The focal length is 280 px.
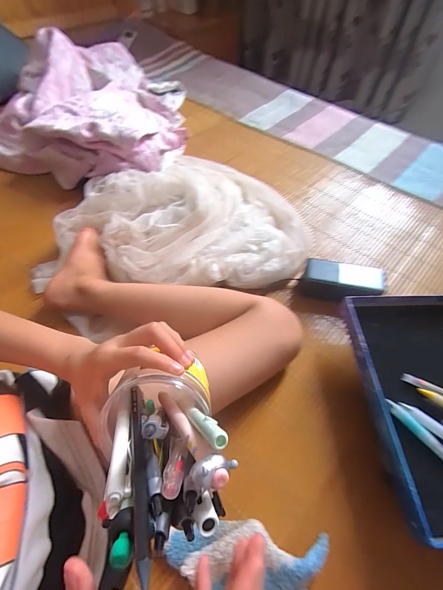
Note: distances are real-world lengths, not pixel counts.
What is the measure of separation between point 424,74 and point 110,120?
3.802 ft

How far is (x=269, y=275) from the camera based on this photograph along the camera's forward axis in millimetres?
500

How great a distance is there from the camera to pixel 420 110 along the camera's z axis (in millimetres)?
1175

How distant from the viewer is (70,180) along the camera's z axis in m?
0.686

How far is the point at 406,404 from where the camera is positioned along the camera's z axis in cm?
33.2

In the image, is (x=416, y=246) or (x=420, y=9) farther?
(x=420, y=9)

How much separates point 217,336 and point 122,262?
9.15 inches

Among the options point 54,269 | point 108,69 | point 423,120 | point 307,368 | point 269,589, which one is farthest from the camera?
point 423,120

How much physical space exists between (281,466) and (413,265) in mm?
445

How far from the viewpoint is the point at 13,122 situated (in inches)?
29.29

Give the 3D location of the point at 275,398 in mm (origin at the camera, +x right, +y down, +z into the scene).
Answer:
(77, 148, 406)

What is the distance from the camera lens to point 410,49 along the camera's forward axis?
1014 millimetres

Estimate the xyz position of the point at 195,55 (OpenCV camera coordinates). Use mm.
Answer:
(-119, -1074, 1271)

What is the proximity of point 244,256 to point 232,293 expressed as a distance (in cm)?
10.4

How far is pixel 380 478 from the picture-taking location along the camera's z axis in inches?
13.71

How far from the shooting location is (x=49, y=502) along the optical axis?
23.6cm

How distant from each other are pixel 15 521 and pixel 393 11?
1.522 m

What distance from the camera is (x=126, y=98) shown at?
0.818 metres

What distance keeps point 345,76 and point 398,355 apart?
1445 millimetres

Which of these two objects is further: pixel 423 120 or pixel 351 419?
pixel 423 120

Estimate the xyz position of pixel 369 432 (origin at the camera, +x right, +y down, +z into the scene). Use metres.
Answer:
(0.191, 0.178, 0.366)

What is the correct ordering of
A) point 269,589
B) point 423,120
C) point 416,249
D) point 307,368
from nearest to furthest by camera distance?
point 269,589, point 307,368, point 416,249, point 423,120
